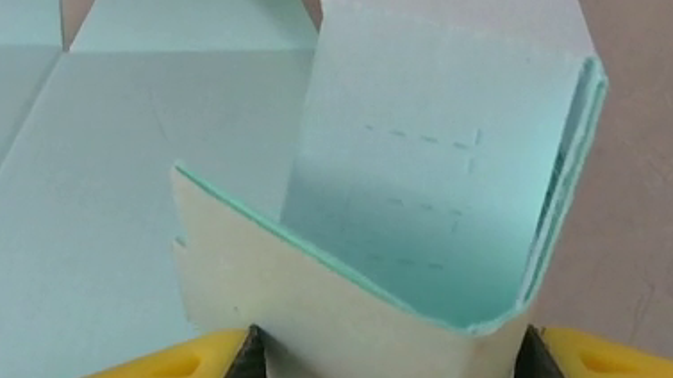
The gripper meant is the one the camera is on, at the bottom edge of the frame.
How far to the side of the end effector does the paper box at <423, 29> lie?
0.4 cm to the right.
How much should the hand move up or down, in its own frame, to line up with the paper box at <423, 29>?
4.2 cm up.
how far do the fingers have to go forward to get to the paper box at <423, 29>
1.4 cm.
